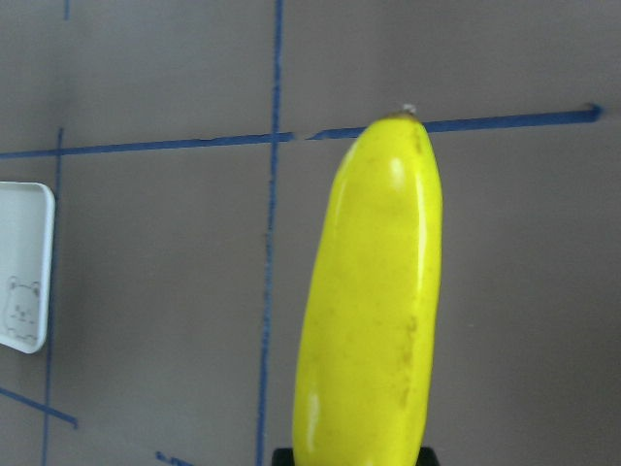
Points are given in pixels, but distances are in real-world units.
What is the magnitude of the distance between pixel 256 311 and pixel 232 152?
187 millimetres

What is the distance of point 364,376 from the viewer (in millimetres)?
129

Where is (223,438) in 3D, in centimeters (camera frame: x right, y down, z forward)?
(-10.3, 24.1, 52.3)

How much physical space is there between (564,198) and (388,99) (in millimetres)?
182

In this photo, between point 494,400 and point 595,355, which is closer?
point 595,355

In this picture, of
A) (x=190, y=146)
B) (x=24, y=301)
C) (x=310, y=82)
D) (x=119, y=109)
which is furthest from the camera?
(x=24, y=301)

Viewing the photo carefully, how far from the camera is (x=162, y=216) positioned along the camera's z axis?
0.582 meters

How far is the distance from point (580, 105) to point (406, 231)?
12.29 inches

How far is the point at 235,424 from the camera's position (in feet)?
1.689

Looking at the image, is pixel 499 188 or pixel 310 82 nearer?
pixel 499 188

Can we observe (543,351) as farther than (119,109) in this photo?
No

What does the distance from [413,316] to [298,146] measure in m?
0.379

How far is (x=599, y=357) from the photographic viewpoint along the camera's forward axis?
34.9 cm

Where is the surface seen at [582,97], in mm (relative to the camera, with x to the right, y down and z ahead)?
(218, -108, 361)

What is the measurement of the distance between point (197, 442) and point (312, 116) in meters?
0.407

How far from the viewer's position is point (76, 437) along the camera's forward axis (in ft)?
2.141

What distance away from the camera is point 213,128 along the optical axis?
54.5 cm

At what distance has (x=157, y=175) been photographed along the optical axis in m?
0.590

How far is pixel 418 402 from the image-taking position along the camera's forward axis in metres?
0.133

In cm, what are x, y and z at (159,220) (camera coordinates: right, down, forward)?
(-19.8, -1.4, 58.5)

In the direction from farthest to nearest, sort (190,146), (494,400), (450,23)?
1. (190,146)
2. (450,23)
3. (494,400)

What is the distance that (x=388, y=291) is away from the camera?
0.130 m
